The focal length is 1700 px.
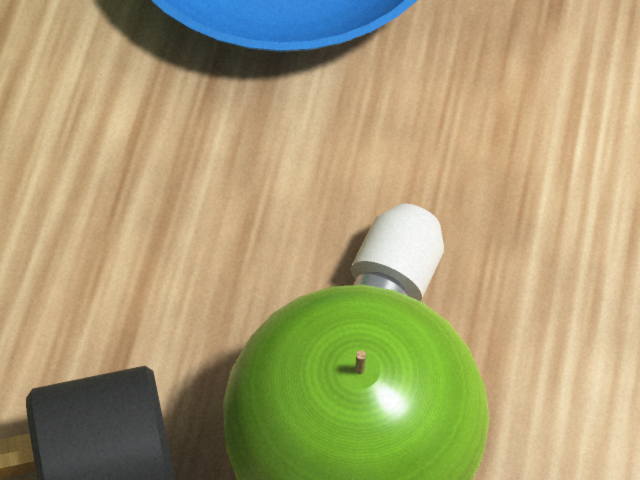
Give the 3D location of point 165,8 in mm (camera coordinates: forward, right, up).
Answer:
(554, -50, 75)

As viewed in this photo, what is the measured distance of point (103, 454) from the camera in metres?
0.465

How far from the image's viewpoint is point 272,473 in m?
0.454

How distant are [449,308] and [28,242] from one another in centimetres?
13.6

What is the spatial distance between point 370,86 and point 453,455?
161mm

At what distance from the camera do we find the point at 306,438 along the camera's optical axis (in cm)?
44.7

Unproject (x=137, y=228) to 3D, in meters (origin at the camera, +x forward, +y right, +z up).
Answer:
(0.546, -0.059, 0.004)

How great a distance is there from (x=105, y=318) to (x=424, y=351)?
0.396 feet

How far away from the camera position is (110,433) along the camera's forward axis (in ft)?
1.532

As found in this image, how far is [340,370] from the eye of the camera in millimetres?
450

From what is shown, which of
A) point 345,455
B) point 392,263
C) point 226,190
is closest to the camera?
point 345,455

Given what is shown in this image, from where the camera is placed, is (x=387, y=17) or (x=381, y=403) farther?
(x=387, y=17)

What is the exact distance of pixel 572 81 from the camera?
1.880ft

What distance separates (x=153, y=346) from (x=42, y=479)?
0.247 feet

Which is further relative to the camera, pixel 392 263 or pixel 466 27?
pixel 466 27

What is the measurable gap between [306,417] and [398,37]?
179 mm

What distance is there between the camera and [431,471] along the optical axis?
0.451m

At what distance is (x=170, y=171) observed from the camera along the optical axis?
0.555 metres

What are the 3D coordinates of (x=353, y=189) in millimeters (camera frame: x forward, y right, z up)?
(553, 11, 16)

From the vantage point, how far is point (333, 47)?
578 mm

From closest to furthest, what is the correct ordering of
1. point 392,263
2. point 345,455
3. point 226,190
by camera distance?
point 345,455 → point 392,263 → point 226,190

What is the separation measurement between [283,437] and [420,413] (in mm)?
37

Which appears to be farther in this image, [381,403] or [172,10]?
[172,10]
